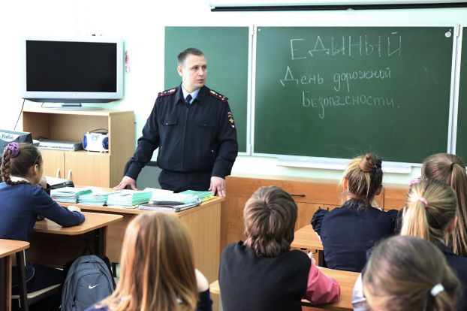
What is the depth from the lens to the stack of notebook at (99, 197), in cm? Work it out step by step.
Edges: (77, 201), (116, 191)
True size across the view: about 25.4 cm
Size in pixels = sqrt((116 - 77)^2 + (201 - 191)^2) = 40 px
Focal length: about 640 px
Distance from the camera = focal length * true size / size in pixels = 640 * 25.4 / 40 = 406.4 cm
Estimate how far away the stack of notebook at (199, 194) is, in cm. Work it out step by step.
Edges: (180, 192), (214, 194)
True size across the view: about 22.7 cm
Size in pixels = sqrt((214 - 180)^2 + (194 - 192)^2) = 34 px
Distance from the camera = focal length * true size / size in pixels = 640 * 22.7 / 34 = 427.3 cm
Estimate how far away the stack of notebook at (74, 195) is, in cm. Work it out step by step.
Edges: (50, 190), (92, 192)
True size across the view: about 26.7 cm
Size in pixels = sqrt((92 - 50)^2 + (192 - 190)^2) = 42 px
Distance from the camera = focal length * true size / size in pixels = 640 * 26.7 / 42 = 406.9 cm
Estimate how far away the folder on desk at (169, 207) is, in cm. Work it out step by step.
Edges: (137, 207), (199, 205)
True size across the view: about 37.7 cm
Size in pixels = sqrt((199 - 137)^2 + (207 - 205)^2) = 62 px
Distance from the camera = focal length * true size / size in pixels = 640 * 37.7 / 62 = 389.2 cm
